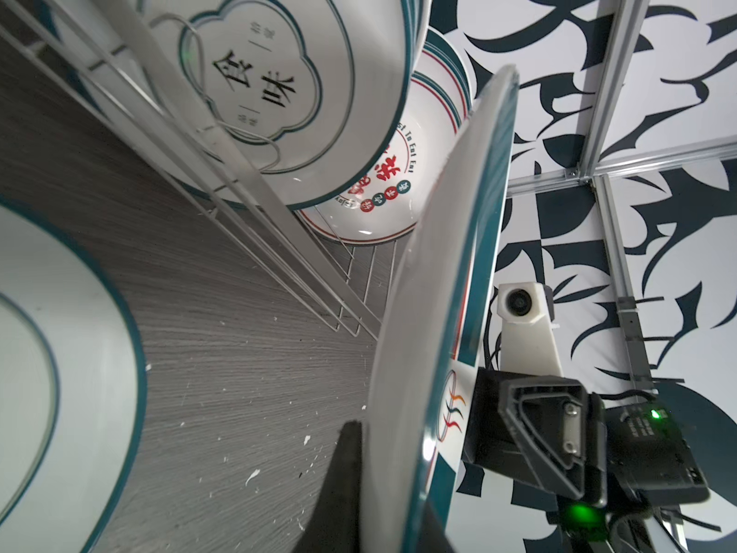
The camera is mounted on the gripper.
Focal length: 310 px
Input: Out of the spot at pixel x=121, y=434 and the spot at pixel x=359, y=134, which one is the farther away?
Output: spot at pixel x=359, y=134
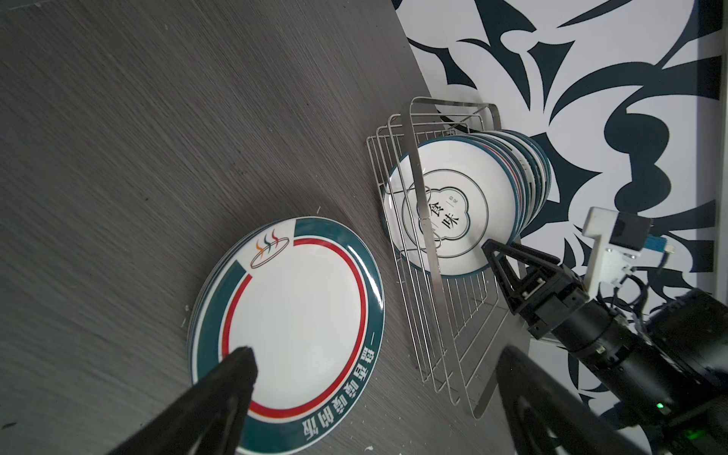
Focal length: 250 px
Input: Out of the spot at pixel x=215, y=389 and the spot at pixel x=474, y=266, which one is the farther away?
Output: spot at pixel x=474, y=266
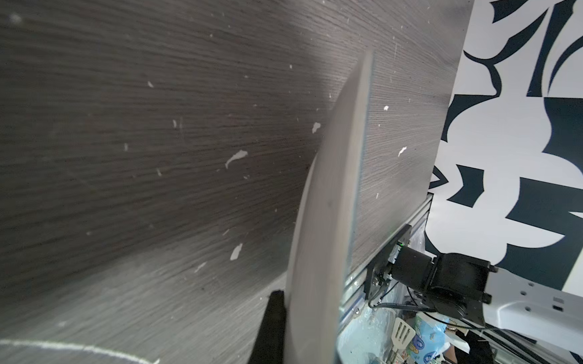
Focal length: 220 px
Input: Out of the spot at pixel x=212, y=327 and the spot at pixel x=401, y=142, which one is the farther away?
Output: spot at pixel x=401, y=142
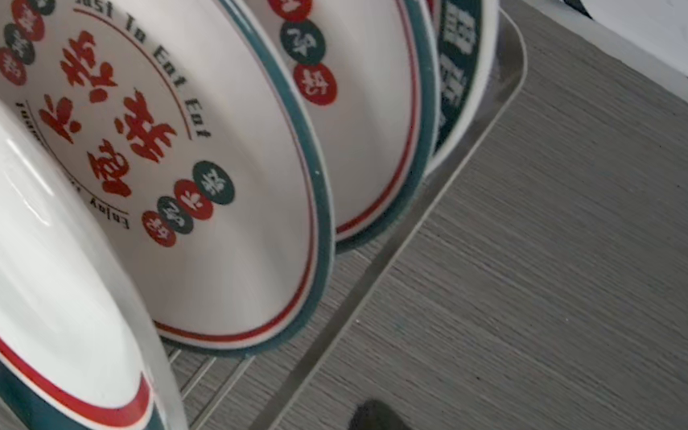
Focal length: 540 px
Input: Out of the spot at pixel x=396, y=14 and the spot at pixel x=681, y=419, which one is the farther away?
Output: spot at pixel x=681, y=419
